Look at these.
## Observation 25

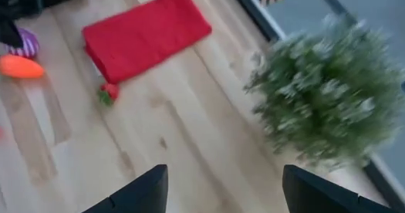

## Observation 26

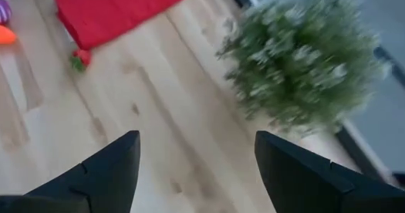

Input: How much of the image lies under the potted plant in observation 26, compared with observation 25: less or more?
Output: more
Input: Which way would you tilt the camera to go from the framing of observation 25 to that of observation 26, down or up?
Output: down
